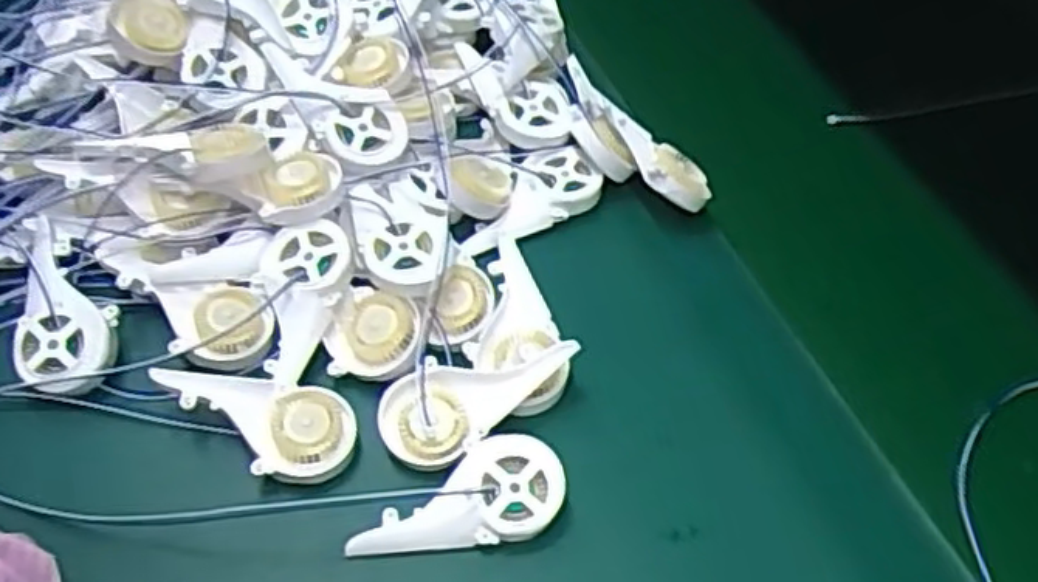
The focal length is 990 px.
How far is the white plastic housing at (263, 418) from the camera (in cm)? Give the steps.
Endpoints: (151, 379), (352, 409)
Physical span: about 9.3 cm
Span in the image = sqrt((352 - 151)^2 + (409 - 379)^2) = 203 px
Distance from the camera = focal length * physical span / span in the image = 990 * 9.3 / 203 = 45.4 cm
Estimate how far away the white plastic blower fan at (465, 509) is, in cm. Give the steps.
Endpoints: (349, 539), (558, 513)
Physical span: about 9.1 cm
Span in the image = sqrt((558 - 349)^2 + (539 - 513)^2) = 211 px
Distance from the camera = focal length * physical span / span in the image = 990 * 9.1 / 211 = 42.7 cm
